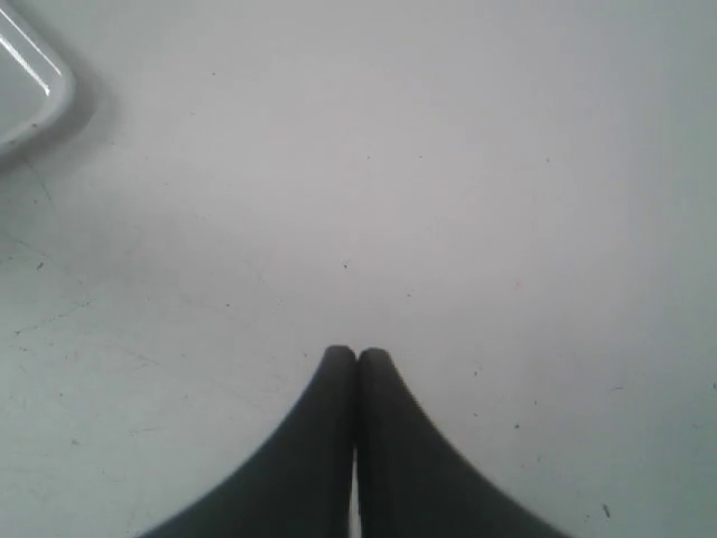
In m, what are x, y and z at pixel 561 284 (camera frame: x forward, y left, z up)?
(0.276, -0.102, -0.019)

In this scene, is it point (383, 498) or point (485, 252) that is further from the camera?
point (485, 252)

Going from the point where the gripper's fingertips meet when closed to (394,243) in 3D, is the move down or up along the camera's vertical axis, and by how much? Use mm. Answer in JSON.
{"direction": "up", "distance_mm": 33}

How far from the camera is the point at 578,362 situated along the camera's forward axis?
258 millimetres

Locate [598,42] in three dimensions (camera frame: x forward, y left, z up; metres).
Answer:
(0.355, -0.154, 0.130)

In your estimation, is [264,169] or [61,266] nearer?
[61,266]

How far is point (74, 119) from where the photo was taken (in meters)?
0.29

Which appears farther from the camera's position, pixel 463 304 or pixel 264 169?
pixel 264 169

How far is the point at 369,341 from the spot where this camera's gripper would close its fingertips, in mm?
135

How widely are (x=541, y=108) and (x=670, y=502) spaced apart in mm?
212

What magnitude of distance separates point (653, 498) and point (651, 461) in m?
0.01

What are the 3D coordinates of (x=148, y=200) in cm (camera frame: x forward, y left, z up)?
(27.7, 10.4, 2.3)

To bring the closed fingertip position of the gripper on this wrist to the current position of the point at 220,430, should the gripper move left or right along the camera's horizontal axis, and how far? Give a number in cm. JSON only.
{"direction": "left", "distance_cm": 5.7}

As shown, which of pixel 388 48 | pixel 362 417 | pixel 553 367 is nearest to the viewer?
pixel 362 417

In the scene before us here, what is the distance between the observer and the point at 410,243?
27.9cm

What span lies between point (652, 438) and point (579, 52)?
0.23m

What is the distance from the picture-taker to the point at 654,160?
31.6 cm

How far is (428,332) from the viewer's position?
258mm

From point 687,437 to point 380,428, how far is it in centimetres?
22.4

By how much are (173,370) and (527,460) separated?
157mm

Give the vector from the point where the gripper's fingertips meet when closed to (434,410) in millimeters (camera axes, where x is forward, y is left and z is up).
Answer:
(122, -34, -40)

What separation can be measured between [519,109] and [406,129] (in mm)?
70

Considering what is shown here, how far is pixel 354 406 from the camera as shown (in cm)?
9.5

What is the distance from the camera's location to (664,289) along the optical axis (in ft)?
0.92

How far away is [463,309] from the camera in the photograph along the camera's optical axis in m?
0.27

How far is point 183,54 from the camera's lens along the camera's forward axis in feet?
1.05

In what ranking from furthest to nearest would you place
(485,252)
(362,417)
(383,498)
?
(485,252), (362,417), (383,498)
